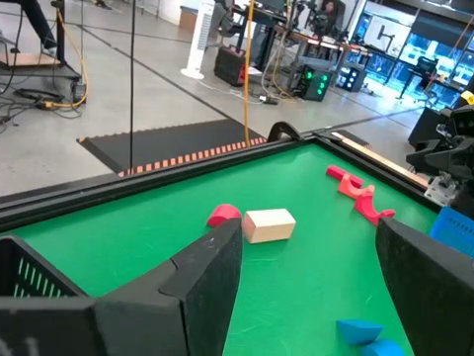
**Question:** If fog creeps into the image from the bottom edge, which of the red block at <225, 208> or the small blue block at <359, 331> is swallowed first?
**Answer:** the small blue block

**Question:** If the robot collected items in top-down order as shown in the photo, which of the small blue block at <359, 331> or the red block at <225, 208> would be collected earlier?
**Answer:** the red block

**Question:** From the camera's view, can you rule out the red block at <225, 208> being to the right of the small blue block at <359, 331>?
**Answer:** yes

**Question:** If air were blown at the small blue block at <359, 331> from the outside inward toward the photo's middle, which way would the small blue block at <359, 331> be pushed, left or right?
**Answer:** left

